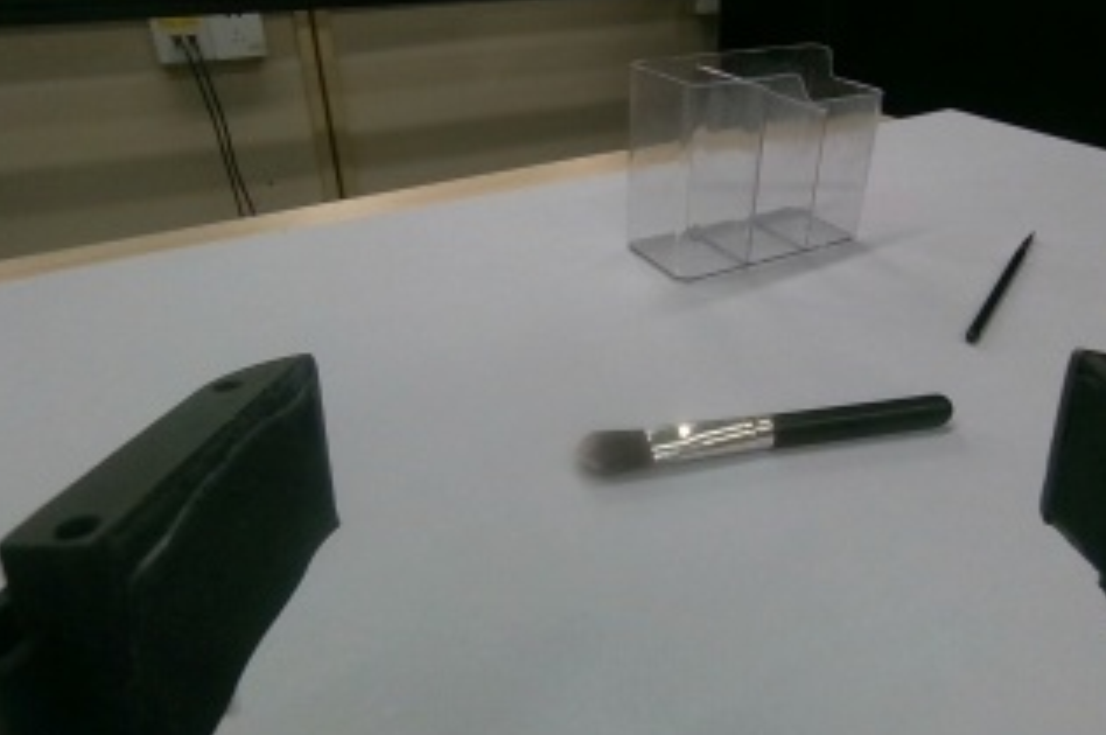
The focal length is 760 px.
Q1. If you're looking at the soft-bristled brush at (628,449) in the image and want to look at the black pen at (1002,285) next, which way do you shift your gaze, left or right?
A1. right

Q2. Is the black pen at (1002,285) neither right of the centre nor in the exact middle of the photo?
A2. no

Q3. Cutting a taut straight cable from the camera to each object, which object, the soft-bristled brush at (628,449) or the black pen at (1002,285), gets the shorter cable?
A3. the soft-bristled brush

